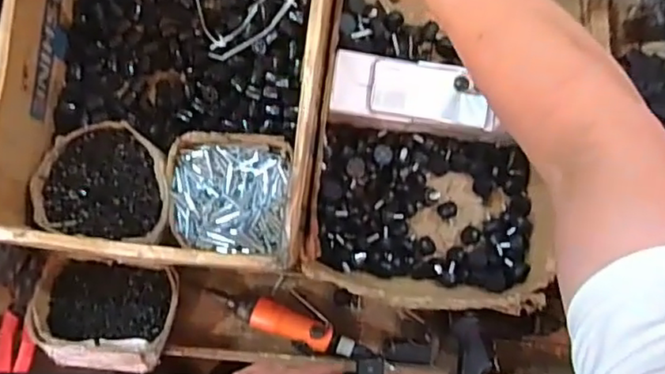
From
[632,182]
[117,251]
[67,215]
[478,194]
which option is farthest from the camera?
[478,194]

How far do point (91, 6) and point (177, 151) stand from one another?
0.247 m

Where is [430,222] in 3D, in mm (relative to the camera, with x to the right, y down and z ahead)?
(140, 51, 855)

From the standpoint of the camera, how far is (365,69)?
31.67 inches

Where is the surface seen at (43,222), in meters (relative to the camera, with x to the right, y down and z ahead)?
(-0.355, 0.044, 0.747)

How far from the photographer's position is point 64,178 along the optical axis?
76.7 cm

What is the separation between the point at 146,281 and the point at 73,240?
0.558 ft

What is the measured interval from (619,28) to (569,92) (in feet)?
1.611

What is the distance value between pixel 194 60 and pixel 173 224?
23.8cm

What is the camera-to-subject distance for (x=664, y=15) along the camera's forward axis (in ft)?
2.557

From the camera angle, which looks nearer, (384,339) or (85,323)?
(85,323)

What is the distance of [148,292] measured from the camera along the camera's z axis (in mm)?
804

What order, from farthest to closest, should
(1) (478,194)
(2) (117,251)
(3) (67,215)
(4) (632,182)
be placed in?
1. (1) (478,194)
2. (3) (67,215)
3. (2) (117,251)
4. (4) (632,182)

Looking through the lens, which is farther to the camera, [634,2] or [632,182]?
[634,2]

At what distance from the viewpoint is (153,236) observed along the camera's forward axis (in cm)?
75.1

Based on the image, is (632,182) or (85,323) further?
(85,323)

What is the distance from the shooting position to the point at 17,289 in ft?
2.726

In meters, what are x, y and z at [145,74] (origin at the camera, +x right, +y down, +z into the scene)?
(-0.257, -0.154, 0.837)

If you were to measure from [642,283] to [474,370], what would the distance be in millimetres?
576

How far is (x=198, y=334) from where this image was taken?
868 millimetres

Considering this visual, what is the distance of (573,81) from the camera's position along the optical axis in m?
0.371

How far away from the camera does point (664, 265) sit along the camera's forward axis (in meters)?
0.297

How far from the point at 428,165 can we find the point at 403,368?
296 mm
